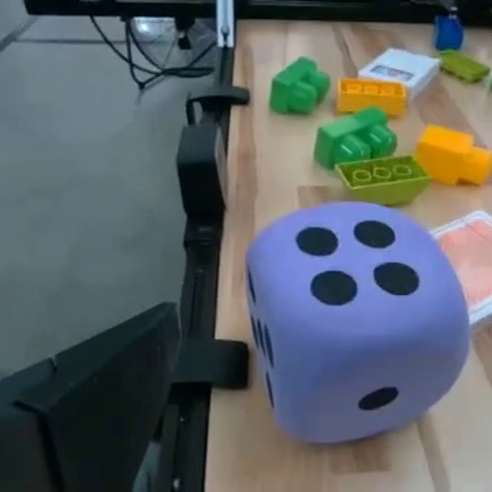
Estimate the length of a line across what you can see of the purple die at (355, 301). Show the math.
Real size ≈ 10.4 cm
Endpoints: (332, 204), (386, 431)
Apparent size = √((386 - 332)² + (431 - 204)²) = 233 px
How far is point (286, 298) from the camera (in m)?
0.163
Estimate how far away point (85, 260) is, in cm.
140.8
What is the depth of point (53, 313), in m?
1.249
